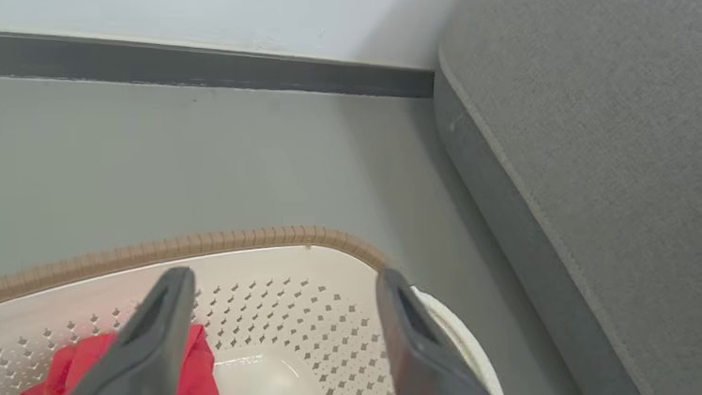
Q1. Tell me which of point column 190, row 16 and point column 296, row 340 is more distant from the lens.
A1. point column 190, row 16

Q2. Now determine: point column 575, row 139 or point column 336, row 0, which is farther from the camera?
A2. point column 336, row 0

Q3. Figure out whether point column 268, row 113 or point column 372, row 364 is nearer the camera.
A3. point column 372, row 364

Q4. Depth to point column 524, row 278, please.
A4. 50.2 centimetres

